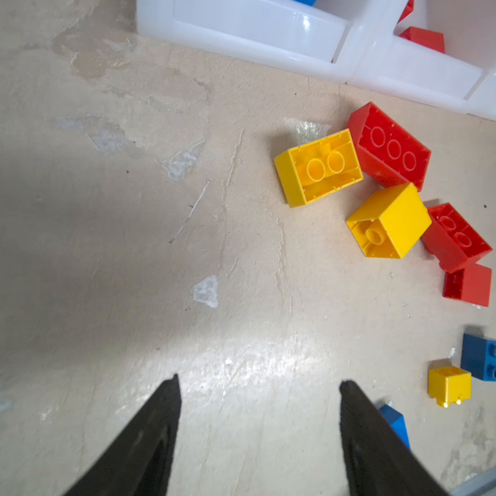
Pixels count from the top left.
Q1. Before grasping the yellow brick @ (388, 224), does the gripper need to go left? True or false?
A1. False.

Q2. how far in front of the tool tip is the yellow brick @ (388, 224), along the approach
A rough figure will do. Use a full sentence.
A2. The fingertips would come level with the yellow brick @ (388, 224) after a forward move of 10 centimetres.

